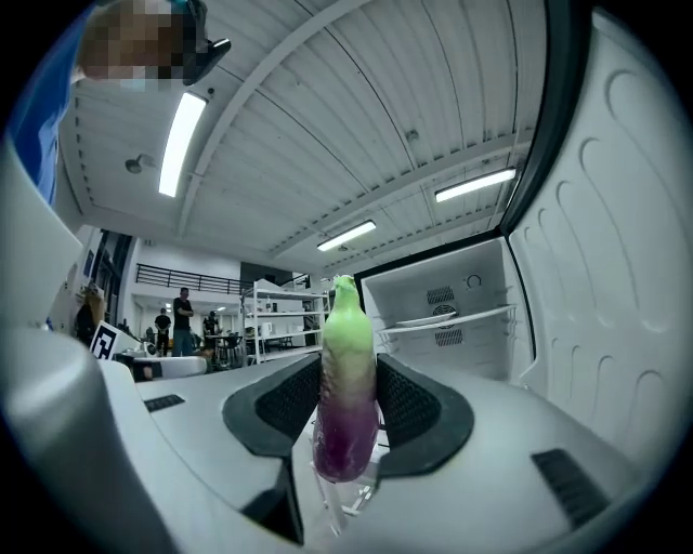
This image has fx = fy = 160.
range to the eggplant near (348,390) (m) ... 0.08
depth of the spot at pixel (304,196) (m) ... 2.19
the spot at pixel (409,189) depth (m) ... 2.29
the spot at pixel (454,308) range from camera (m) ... 0.49
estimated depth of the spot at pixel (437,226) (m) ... 3.44
